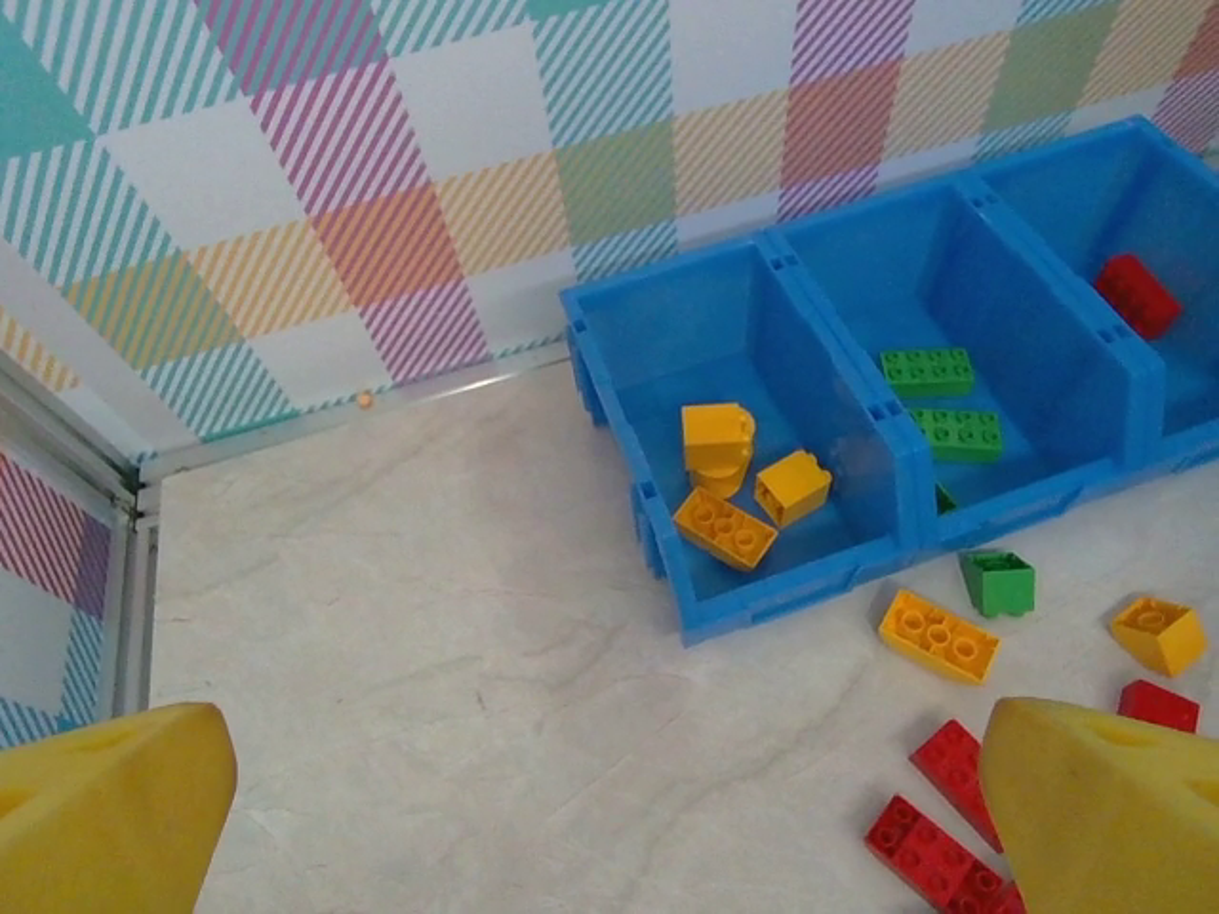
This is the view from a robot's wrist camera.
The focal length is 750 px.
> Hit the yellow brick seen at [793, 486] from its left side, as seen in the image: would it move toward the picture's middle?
no
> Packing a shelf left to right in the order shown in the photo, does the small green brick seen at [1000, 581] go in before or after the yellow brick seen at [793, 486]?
after
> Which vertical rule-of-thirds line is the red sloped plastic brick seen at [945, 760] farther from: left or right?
left
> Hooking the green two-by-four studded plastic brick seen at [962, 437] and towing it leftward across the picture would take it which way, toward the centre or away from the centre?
toward the centre
